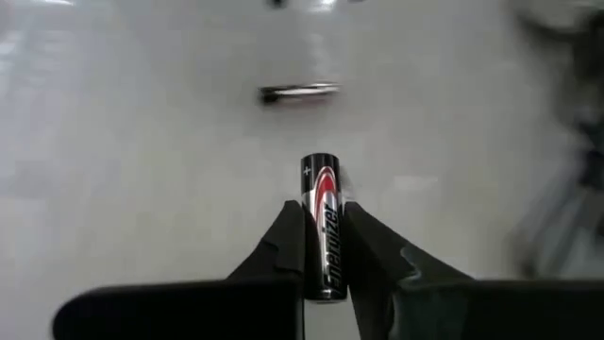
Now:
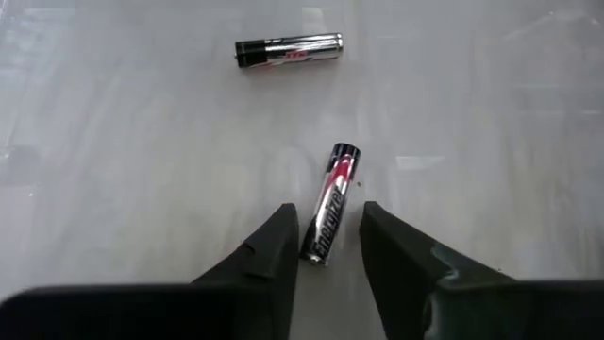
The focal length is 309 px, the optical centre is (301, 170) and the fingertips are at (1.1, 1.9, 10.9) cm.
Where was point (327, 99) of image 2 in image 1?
[326, 129]
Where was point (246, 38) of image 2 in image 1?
[266, 84]
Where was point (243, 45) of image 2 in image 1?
[264, 90]
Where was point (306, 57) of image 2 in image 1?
[311, 97]
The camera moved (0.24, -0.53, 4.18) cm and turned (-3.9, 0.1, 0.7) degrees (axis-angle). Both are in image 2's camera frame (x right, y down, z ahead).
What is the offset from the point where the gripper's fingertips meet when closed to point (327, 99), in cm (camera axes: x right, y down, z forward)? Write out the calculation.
In image 1: (326, 129)
Lens distortion: small
Corrected for the turn = (326, 129) rotated by (3.9, -0.1, -0.7) degrees = (325, 107)
Shift in y = 107 - 99 = 8 px, too small to triangulate
Depth ≈ 12.1 cm
Right of the camera = (x - centre x) · depth / focal length = (327 - 301) · 12.1 / 309 = 1.0 cm
Down from the camera = (y - centre y) · depth / focal length = (99 - 170) · 12.1 / 309 = -2.8 cm
Offset = (right, down, depth) - fingertips = (1.0, -2.8, 12.1) - (1.1, 1.9, 10.9) = (-0.1, -4.7, 1.2) cm
Would the fingertips close on that exact spot? no
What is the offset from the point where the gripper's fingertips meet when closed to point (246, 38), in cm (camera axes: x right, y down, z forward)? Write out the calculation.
In image 1: (266, 84)
Lens distortion: small
Corrected for the turn = (266, 84) rotated by (3.9, -0.1, -0.7) degrees = (263, 61)
Shift in y = 61 - 38 = 23 px
Pixels from centre = 61 - 170 = -109 px
Depth = (focal length · move down - pixels from centre · move ahead) / shift = (309 · (-0.53) - (-109) · 4.18) / 23 = (-163.77 - (-455.62)) / 23 = 291.85 / 23 = 12.7 cm
Right of the camera = (x - centre x) · depth / focal length = (246 - 301) · 12.7 / 309 = -2.3 cm
Down from the camera = (y - centre y) · depth / focal length = (38 - 170) · 12.7 / 309 = -5.4 cm
Offset = (right, down, depth) - fingertips = (-2.3, -5.4, 12.7) - (1.1, 1.9, 10.9) = (-3.4, -7.3, 1.8) cm
Would the fingertips close on that exact spot? no
